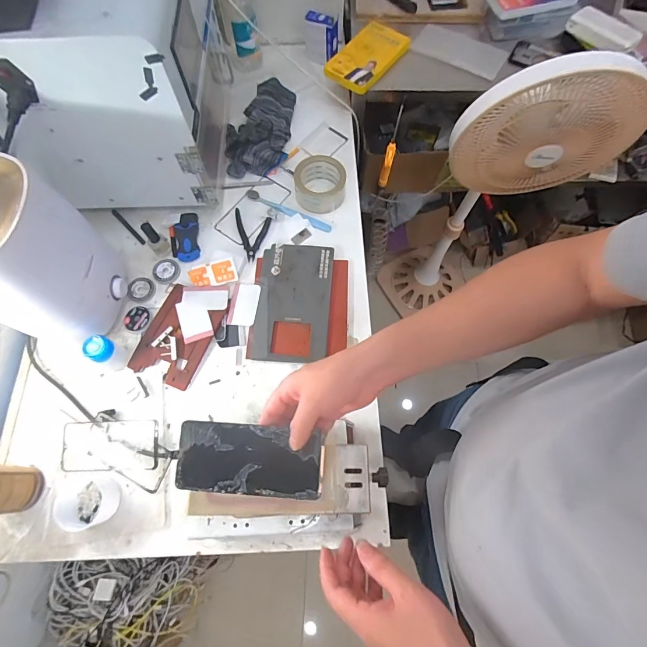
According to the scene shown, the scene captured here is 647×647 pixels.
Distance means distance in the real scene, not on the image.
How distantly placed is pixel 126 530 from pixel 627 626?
0.578 meters

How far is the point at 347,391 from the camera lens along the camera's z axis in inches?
14.05

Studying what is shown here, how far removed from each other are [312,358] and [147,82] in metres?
0.456

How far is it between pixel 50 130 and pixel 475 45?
0.848m

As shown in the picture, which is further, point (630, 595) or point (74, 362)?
point (74, 362)

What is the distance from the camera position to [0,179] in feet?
1.515

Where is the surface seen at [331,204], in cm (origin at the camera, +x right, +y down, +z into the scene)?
(1.5, -23.0, 72.9)

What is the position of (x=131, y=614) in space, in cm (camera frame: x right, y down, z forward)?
(-44.2, 67.0, 87.0)

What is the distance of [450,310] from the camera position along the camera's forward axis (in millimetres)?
369

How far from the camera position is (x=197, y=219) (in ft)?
2.414

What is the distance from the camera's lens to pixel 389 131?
106.9cm

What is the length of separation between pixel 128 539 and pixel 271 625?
2.571ft

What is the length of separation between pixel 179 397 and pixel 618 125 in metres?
0.862

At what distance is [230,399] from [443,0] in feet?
3.302

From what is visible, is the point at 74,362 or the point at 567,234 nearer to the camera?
the point at 74,362

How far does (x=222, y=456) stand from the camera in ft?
1.298

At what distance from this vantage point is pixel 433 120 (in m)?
1.115

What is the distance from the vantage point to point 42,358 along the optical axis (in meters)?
0.625

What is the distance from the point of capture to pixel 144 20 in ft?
1.543

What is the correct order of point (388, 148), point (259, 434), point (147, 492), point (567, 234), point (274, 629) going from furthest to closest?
point (567, 234) > point (274, 629) > point (388, 148) > point (147, 492) > point (259, 434)

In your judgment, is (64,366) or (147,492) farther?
(64,366)

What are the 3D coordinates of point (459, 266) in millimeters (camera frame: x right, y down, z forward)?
(536, -225, 1497)

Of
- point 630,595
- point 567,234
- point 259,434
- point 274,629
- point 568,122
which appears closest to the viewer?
point 630,595
